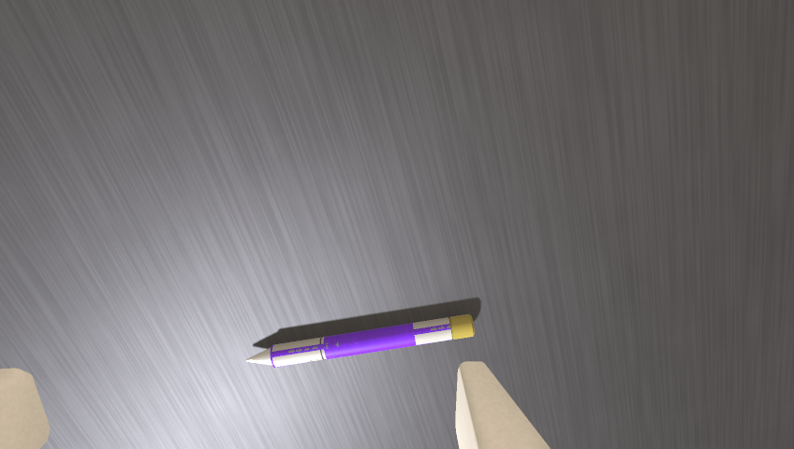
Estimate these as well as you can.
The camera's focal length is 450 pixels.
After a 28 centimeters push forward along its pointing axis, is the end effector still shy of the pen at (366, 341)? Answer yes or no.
no
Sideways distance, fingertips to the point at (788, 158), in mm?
About 206 millimeters to the right, I think.
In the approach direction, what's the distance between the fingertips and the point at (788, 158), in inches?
Estimated 4.9 inches.
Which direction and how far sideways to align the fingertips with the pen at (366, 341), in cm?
For the pen at (366, 341): 1.6 centimeters to the right.
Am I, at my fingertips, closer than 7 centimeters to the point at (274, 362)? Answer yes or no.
no
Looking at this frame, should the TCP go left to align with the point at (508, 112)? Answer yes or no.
no
